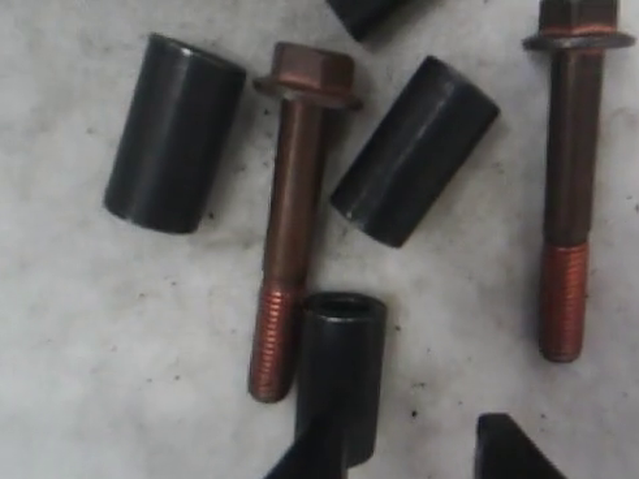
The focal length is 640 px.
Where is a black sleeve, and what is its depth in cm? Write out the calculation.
Pixel: (341, 372)
Edge pixels: (296, 375), (381, 383)
Apparent span = √((381 − 296)² + (383 − 375)²) = 85 px
Real span ≈ 1.7 cm
Depth = focal length × real span ÷ apparent span = 640 × 1.7 ÷ 85 = 12.8 cm
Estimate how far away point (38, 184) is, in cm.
13.1
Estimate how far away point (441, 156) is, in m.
0.12
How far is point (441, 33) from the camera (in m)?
0.13
